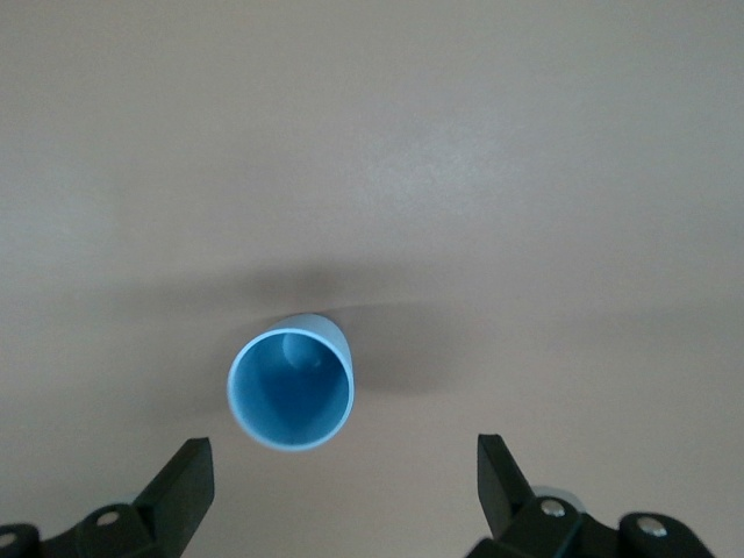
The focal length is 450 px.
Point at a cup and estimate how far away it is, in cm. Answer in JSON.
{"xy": [291, 380], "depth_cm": 36.2}
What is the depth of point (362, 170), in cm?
35.8
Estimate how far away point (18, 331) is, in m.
0.379
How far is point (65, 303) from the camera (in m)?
0.375
